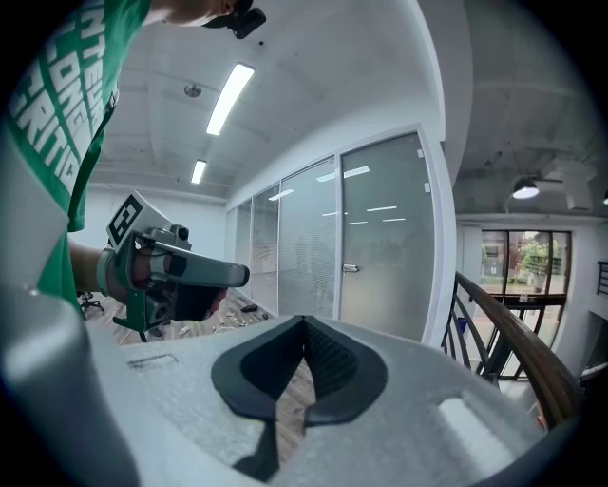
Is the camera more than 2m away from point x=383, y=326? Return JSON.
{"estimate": false}
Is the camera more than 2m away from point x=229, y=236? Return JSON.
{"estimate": true}
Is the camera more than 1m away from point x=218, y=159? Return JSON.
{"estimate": true}
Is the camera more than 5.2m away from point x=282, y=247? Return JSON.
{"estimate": false}
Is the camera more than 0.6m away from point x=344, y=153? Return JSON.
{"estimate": true}
